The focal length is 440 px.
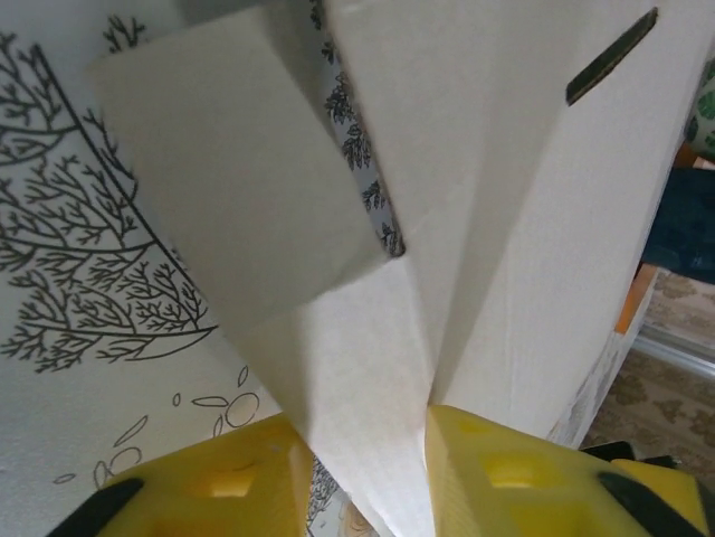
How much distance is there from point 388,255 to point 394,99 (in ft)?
0.118

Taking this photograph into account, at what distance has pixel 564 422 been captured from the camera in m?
0.464

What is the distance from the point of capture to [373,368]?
11.3 centimetres

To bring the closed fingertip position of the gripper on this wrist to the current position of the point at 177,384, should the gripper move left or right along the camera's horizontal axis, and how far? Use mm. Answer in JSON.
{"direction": "left", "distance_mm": 37}

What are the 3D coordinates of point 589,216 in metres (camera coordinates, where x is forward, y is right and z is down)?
(0.234, 0.123, -0.029)

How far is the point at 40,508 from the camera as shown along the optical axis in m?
0.072

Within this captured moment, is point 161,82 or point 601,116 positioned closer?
point 161,82

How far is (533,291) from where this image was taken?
208 millimetres

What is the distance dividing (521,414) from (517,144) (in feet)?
0.663

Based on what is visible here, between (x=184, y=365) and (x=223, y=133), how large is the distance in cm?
4.4

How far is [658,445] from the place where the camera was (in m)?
0.732

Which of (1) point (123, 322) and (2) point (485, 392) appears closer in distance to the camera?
(1) point (123, 322)

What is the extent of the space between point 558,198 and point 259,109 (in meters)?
0.154

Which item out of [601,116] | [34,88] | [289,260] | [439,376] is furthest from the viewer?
[601,116]

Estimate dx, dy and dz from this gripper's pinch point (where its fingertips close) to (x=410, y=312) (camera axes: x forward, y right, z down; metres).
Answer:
(0.025, 0.012, -0.022)

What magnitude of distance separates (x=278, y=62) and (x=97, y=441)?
7.2 centimetres

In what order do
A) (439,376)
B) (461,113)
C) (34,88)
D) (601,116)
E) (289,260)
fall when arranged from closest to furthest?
(34,88)
(289,260)
(461,113)
(439,376)
(601,116)

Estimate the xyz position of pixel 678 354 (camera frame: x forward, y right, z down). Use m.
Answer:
(0.807, 0.595, 0.159)

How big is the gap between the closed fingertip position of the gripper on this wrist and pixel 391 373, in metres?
0.027

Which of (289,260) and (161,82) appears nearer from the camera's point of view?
(161,82)

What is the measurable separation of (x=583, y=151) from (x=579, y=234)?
0.181 ft

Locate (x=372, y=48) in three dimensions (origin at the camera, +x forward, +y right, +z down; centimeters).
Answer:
(8.5, 0.2, -4.3)

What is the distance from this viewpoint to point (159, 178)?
0.067 meters

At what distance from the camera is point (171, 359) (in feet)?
0.265

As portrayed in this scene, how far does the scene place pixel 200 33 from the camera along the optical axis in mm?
64

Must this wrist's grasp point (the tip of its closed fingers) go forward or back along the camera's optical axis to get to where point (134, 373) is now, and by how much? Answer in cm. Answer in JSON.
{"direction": "back", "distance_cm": 1.8}

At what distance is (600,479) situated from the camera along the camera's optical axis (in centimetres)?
6.1
